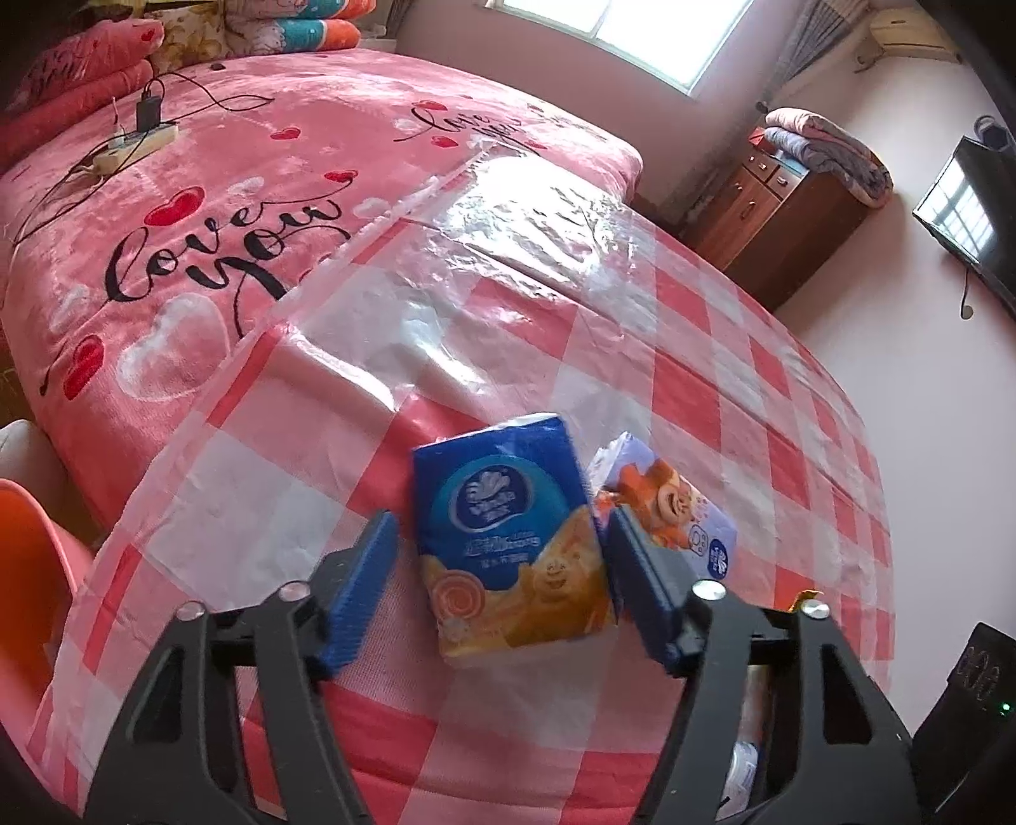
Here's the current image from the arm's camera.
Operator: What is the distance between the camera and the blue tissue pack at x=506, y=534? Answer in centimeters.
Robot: 11.1 centimeters or so.
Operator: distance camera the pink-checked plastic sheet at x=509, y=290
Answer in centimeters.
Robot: Maybe 20.2 centimeters.
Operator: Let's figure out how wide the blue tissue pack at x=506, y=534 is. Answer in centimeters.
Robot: I'd estimate 5.3 centimeters.
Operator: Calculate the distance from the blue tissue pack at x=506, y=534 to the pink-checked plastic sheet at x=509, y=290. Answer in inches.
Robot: Roughly 5.4 inches in a straight line.
